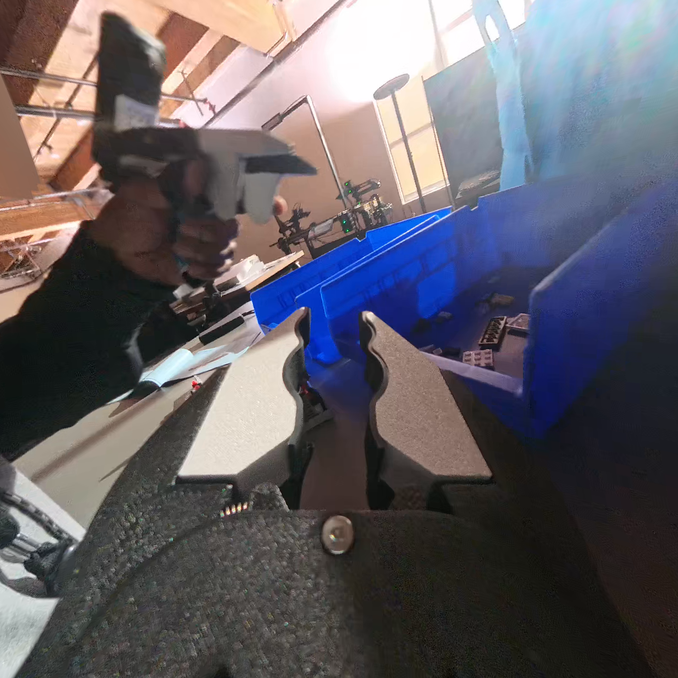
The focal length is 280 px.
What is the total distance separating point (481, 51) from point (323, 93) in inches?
67.17

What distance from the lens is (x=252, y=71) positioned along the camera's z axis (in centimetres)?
355.0

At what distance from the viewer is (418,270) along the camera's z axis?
0.350 m

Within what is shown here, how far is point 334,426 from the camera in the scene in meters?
0.260

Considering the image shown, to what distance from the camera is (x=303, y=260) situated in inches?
170.85

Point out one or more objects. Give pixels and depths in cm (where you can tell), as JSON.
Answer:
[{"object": "bins", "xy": [396, 279], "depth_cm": 33.6}, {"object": "instruction booklet", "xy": [190, 361]}]

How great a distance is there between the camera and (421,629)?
0.134 feet

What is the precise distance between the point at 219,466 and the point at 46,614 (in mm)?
257

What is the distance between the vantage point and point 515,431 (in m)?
0.181

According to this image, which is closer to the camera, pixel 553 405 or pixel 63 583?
pixel 553 405

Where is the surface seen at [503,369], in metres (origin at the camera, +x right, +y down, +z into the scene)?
(0.134, 0.025, 0.232)

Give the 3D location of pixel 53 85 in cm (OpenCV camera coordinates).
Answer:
(-283.1, -251.5, 282.4)

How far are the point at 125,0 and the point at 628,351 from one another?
463.8 centimetres

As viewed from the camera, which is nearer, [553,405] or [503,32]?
[553,405]

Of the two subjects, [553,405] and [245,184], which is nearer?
[553,405]

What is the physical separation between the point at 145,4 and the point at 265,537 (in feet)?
15.545

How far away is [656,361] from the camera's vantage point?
7.34 inches

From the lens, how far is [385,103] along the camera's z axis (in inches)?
130.56
